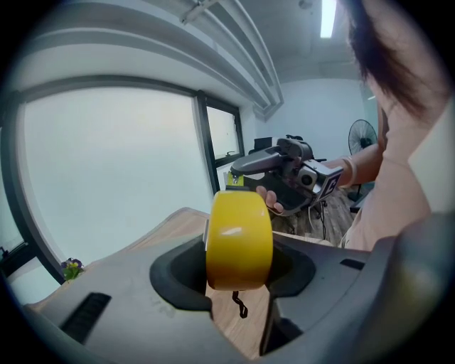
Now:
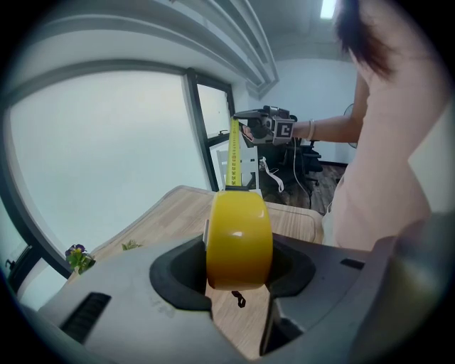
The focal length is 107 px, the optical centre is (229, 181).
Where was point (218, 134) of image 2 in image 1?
[225, 155]
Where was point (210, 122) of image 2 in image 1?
[217, 144]
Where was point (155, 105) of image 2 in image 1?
[165, 125]
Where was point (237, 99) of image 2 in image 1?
[244, 122]
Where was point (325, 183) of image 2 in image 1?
[334, 204]
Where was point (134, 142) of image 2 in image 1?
[143, 160]
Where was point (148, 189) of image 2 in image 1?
[153, 207]
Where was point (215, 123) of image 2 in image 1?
[223, 144]
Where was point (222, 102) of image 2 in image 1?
[230, 124]
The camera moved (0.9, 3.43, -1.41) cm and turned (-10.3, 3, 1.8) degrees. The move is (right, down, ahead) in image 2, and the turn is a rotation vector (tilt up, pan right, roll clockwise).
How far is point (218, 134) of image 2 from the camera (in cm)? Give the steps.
Same point in image 1: (225, 155)
Lens distortion: small
With the camera's turn undone = (225, 155) rotated by (10.3, -3, -1.8) degrees = (218, 134)
Shift in x = 218 - 218 = 0 px, too small to triangulate
Depth ≈ 149.5 cm
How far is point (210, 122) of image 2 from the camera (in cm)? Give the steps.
Same point in image 1: (217, 144)
Lens distortion: too large to triangulate
Depth ≈ 129.7 cm
